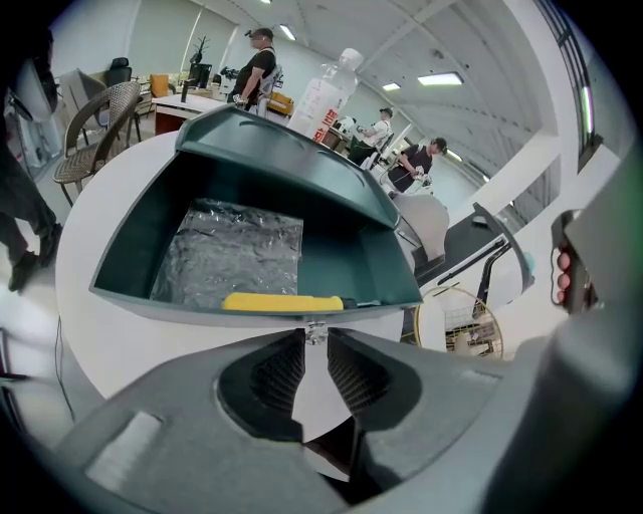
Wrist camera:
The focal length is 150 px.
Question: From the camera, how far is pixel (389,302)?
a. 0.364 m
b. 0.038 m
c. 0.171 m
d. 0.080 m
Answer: c.

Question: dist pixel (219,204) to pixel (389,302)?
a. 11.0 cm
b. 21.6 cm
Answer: b.

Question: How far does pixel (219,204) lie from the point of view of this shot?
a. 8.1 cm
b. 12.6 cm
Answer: b.

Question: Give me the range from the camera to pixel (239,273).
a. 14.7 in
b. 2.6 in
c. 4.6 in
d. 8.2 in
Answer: c.

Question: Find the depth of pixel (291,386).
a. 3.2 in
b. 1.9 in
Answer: a.

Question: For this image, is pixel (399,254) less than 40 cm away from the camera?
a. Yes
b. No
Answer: a.

